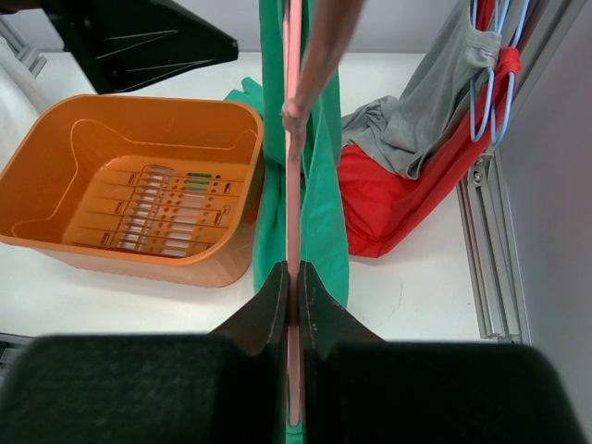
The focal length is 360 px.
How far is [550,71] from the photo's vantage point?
522 millimetres

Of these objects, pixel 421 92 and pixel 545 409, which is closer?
pixel 545 409

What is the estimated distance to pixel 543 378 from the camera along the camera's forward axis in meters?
0.032

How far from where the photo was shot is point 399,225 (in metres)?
0.525

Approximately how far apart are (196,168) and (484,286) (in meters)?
0.533

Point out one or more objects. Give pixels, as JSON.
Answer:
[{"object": "pink hanger", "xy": [293, 166]}]

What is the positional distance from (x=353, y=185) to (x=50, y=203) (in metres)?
0.520

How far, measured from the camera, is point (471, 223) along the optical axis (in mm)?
588

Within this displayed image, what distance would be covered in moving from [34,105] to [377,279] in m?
0.735

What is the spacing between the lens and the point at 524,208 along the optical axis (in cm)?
57.8

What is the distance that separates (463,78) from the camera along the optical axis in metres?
0.379

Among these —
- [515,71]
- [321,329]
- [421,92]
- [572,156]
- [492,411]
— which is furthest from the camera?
[421,92]

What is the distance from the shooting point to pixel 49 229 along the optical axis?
61.3cm

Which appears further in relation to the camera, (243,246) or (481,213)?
(481,213)

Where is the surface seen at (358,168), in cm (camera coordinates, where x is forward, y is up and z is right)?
(63.2, 10.2, 10.7)

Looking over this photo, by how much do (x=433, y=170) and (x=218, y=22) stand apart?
659 millimetres

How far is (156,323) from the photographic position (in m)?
0.576

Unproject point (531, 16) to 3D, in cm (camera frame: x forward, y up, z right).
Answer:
(39.7, 23.4, 26.0)
